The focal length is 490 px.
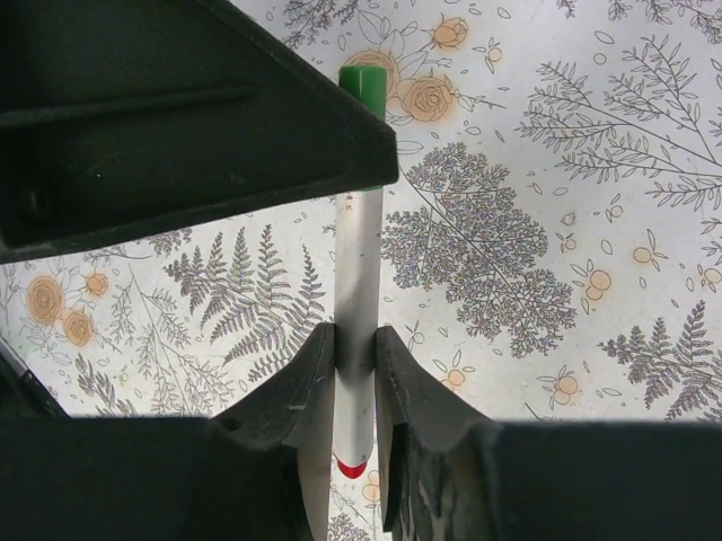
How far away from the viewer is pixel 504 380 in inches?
10.89

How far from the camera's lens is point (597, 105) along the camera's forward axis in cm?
26.1

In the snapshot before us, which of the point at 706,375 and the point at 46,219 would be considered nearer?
the point at 46,219

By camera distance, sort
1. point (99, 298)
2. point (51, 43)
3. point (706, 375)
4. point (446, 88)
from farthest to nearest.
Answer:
1. point (99, 298)
2. point (446, 88)
3. point (706, 375)
4. point (51, 43)

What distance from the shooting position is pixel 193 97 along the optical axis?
0.095 meters

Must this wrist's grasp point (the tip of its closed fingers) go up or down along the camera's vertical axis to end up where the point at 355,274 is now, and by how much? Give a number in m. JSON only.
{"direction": "up", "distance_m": 0.019}

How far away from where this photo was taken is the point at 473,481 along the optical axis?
37 millimetres

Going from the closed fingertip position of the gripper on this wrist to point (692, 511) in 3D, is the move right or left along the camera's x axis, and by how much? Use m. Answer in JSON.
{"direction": "right", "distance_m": 0.022}

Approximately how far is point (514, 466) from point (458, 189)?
10.34 inches

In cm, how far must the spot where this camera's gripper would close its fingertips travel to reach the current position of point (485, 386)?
15.7

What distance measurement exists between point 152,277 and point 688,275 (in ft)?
1.096

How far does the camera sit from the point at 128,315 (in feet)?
1.175

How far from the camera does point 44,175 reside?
93 millimetres

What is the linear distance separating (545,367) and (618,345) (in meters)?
0.039

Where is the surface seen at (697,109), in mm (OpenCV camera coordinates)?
(171, -82, 247)

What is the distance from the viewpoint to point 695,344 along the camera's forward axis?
0.248 metres

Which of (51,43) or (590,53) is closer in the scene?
(51,43)

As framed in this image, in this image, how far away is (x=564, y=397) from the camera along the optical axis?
0.267m

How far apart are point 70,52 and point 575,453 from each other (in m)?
0.102

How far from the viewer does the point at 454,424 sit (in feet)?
0.244

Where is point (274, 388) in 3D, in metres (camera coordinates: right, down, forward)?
(-0.016, 0.023, 0.093)

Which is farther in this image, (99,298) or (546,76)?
(99,298)

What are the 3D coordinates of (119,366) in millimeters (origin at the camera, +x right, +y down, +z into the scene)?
(-180, 72, 361)

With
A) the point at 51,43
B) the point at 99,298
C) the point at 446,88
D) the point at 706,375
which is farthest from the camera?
the point at 99,298

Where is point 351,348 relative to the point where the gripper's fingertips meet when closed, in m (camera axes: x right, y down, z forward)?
(-0.001, 0.002, -0.012)

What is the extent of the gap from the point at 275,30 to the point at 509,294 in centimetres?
22.5

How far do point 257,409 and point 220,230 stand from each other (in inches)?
10.54
